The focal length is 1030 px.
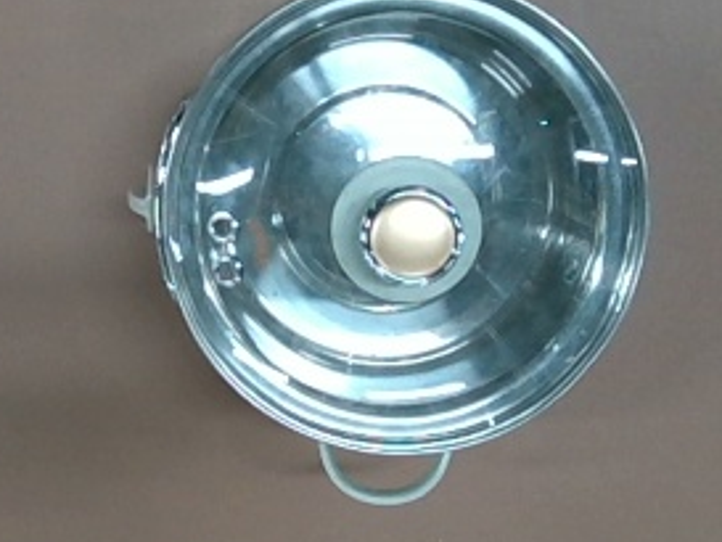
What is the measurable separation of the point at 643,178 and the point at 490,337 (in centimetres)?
12.3

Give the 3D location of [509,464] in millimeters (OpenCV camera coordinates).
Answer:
(94, 124, 676)

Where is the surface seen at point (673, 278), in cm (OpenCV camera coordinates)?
(19.4, 0.4, 66.1)

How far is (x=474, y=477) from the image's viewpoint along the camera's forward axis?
0.676 metres

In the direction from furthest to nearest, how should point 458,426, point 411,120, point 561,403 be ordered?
point 561,403 → point 411,120 → point 458,426

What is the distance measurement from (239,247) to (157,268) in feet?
0.375

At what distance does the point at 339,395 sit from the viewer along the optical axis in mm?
556

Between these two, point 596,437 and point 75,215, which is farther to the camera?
point 596,437

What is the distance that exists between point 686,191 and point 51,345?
0.410m

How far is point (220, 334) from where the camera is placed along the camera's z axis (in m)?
0.530

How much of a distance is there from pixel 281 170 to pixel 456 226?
157 mm

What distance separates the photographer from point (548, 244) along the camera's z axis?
0.562 metres

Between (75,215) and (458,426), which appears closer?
(458,426)

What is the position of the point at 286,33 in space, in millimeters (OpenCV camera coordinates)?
(-37, -119, 507)

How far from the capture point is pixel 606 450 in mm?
678

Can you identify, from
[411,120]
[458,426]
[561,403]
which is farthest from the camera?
[561,403]

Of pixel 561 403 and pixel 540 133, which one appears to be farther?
pixel 561 403

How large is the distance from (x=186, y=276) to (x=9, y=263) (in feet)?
0.564

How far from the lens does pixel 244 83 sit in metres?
0.523

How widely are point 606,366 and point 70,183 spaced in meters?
0.358

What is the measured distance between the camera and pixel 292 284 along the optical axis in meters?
0.585

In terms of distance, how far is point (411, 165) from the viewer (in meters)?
0.477

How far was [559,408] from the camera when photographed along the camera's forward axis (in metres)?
0.671
